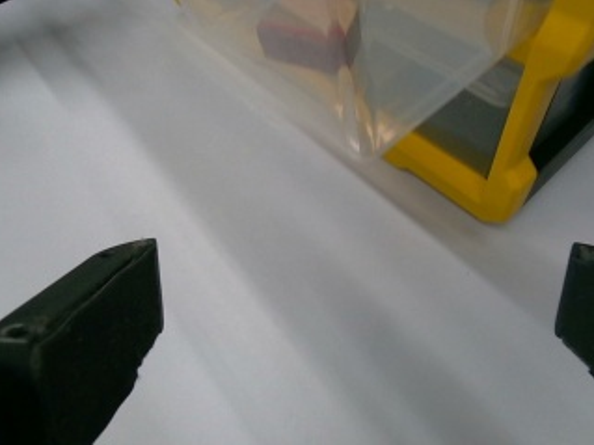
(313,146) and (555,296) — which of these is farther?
(313,146)

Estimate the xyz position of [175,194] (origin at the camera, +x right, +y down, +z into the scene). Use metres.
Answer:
(-0.088, -0.020, 0.300)

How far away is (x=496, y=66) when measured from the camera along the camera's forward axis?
0.532 feet

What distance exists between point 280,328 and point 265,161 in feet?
0.416

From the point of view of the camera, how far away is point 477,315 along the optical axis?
216 millimetres

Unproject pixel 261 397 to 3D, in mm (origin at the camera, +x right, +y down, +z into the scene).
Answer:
(-18, 93, 216)

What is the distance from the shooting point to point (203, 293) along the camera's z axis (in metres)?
0.255

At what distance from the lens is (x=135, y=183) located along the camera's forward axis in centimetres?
31.3

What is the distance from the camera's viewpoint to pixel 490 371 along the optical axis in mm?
201

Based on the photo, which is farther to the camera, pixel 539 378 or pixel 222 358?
pixel 222 358

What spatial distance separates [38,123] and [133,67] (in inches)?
3.85

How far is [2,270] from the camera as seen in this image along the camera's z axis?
29.2 centimetres

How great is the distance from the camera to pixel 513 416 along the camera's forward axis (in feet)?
0.621

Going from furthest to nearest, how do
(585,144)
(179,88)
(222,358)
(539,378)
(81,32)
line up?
(81,32)
(179,88)
(585,144)
(222,358)
(539,378)

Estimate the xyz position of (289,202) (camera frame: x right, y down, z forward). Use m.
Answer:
(-0.005, -0.014, 0.278)

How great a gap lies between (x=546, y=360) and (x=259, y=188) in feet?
0.659

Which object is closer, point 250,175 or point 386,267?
point 386,267

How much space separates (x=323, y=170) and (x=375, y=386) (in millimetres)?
147

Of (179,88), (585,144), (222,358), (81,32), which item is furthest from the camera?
(81,32)

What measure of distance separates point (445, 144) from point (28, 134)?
35.0cm

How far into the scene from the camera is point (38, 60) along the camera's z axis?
426 mm

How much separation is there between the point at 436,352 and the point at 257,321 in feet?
0.332

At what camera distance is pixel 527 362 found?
0.654 ft
